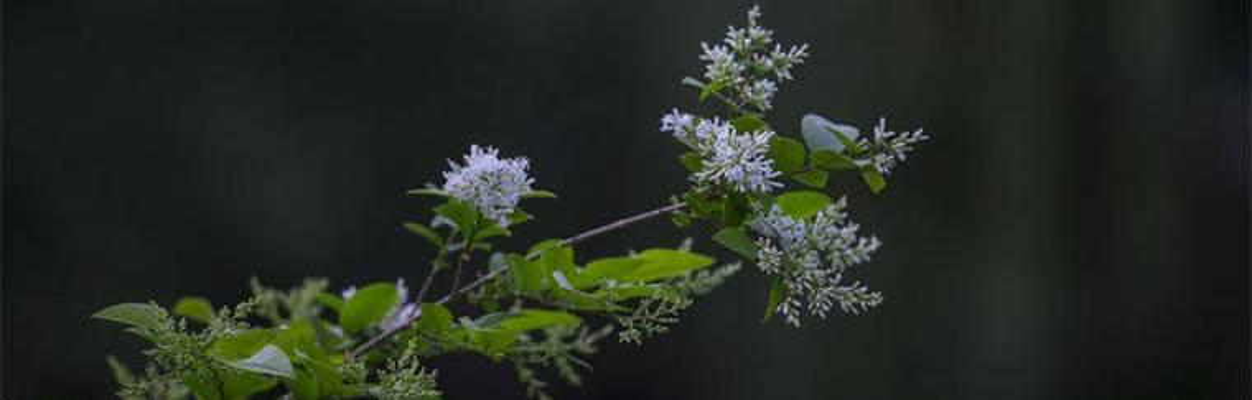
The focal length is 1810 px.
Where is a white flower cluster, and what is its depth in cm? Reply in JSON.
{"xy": [814, 260], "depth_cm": 79.3}
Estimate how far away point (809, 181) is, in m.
0.84
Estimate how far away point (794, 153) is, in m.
0.83
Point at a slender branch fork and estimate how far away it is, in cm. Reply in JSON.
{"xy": [529, 255], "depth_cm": 87.2}
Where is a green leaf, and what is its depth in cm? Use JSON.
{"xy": [666, 265], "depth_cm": 88.7}
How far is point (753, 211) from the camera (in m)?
0.82
